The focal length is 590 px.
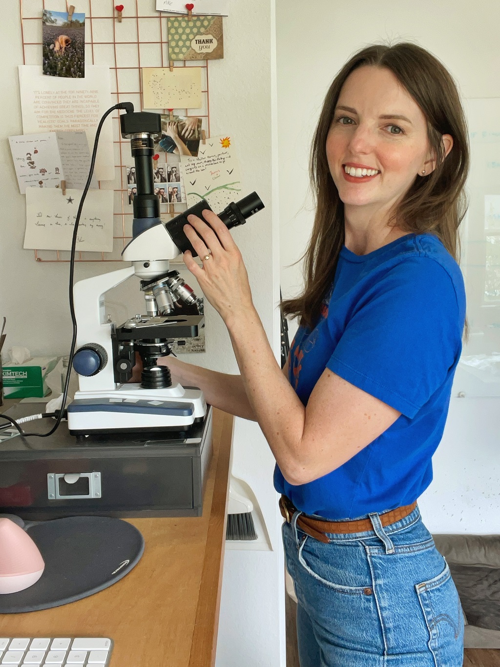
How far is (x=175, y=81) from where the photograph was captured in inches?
60.5

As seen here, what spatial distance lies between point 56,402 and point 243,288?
51 cm

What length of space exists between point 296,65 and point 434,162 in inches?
69.6

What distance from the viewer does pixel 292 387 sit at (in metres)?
0.96

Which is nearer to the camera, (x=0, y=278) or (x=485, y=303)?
(x=0, y=278)

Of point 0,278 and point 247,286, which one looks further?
point 0,278

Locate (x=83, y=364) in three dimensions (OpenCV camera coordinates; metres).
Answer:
(-0.31, 0.06, 1.08)

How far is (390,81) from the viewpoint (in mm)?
1004

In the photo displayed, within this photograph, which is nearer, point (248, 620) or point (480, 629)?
point (248, 620)

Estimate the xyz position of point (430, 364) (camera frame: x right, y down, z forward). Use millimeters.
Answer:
(251, 43, 817)

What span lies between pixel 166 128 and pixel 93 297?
655 millimetres

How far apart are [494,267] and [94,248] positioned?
1842 mm

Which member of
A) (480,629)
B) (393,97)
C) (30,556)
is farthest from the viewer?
(480,629)

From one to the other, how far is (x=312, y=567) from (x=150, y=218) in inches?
27.1

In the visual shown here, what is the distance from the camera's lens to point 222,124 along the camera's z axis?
5.14ft

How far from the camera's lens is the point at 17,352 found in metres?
1.54

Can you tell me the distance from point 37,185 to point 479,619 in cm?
233

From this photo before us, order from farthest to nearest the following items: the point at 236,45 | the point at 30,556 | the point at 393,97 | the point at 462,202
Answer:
the point at 236,45 → the point at 462,202 → the point at 393,97 → the point at 30,556

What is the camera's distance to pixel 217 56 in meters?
1.53

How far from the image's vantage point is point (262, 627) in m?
1.76

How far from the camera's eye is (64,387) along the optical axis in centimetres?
126

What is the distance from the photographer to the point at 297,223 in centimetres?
269

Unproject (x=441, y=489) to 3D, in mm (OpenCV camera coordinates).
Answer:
(905, 741, 2785)
